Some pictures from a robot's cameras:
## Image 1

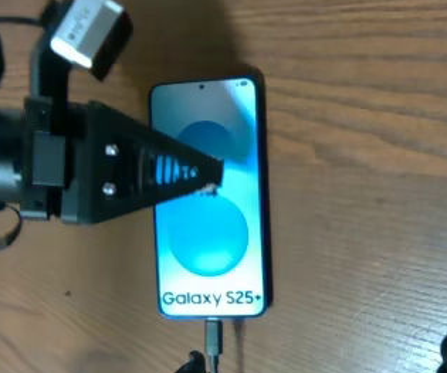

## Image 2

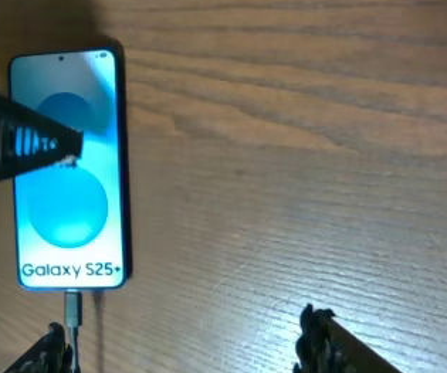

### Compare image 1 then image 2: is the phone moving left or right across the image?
left

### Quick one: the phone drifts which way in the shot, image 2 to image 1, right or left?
right

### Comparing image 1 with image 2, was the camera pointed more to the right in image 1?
no

